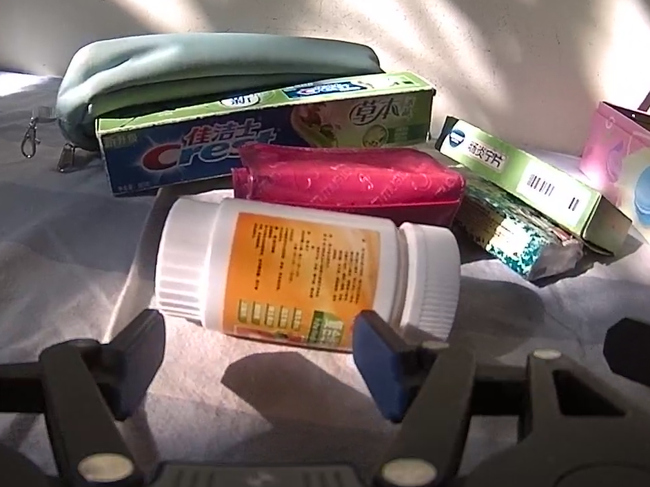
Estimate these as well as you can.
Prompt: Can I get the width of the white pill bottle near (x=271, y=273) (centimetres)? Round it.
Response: 5 cm.

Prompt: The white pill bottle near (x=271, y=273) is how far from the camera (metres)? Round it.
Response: 0.17 m.

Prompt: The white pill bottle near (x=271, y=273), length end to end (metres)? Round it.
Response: 0.10 m.

